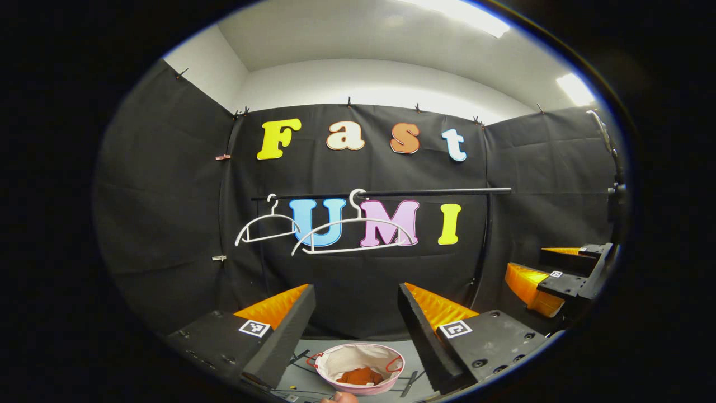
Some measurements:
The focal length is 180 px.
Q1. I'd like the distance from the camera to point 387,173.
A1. 43.0 in or so.

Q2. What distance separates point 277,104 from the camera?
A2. I'd say 49.3 in.

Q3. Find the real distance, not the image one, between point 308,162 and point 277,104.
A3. My estimate is 33.0 in.

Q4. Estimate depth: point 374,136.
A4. 44.0 in.

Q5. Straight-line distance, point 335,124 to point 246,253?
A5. 45.8 in or so.

